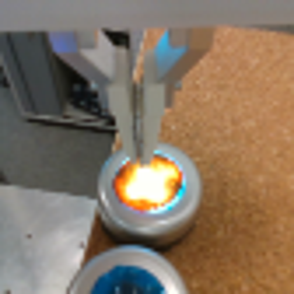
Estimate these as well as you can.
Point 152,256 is 0.040 metres above the work surface.
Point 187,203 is 0.037 metres above the work surface.
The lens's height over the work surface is 0.244 metres.
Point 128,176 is 0.044 metres above the work surface.
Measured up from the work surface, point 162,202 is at 0.041 metres.
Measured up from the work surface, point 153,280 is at 0.041 metres.
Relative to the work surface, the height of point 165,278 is 0.040 metres.
